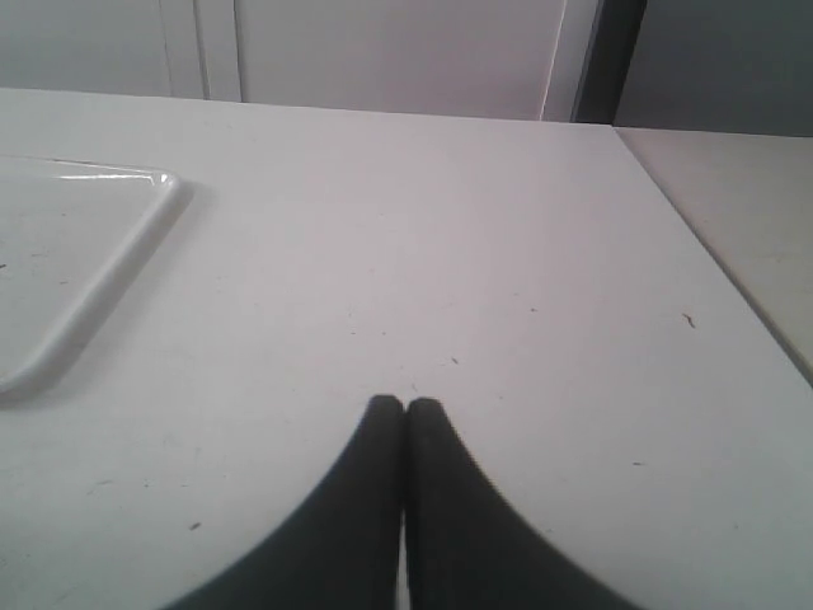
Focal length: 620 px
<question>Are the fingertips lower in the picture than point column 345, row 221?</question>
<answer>Yep</answer>
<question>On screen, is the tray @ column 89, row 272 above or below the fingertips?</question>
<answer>Above</answer>
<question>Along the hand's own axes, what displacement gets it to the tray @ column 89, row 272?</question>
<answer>20.9 cm to the left; 7.2 cm down; 30.1 cm forward</answer>
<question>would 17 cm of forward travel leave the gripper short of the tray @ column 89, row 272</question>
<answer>Yep</answer>
